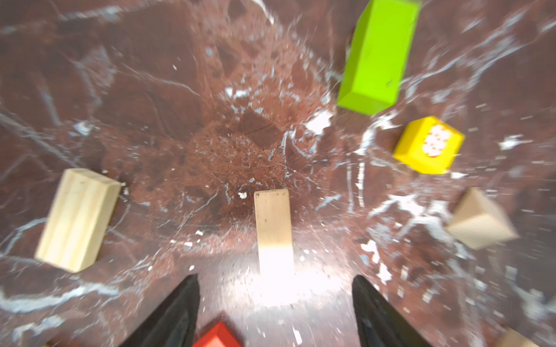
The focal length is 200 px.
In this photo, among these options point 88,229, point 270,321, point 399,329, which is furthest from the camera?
point 270,321

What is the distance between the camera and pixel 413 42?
0.517 ft

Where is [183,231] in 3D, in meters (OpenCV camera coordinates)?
(-0.072, 0.041, 0.152)

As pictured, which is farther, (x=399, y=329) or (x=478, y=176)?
(x=478, y=176)

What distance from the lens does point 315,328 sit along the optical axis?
0.159 metres

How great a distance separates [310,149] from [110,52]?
0.162 m

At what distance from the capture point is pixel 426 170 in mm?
149

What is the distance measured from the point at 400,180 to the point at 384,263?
0.064 m

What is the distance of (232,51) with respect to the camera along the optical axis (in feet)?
0.493

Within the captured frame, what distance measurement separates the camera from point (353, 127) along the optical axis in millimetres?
157

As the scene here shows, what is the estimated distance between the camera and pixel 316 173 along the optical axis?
156 mm

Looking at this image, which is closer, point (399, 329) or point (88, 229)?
point (399, 329)

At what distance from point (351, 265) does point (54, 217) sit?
0.214 metres

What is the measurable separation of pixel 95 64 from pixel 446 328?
335mm

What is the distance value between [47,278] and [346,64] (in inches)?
10.68

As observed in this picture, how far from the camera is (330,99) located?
155mm

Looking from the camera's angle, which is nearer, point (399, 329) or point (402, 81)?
point (399, 329)

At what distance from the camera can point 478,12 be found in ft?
0.524

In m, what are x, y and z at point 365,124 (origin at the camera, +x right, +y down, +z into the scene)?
(0.068, -0.036, 0.157)

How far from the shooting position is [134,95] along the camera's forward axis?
0.484 ft

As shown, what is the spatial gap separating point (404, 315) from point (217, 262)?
15.7 cm

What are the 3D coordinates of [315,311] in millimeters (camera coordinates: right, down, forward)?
(30, 103, 159)

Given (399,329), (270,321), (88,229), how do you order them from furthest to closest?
(270,321)
(88,229)
(399,329)
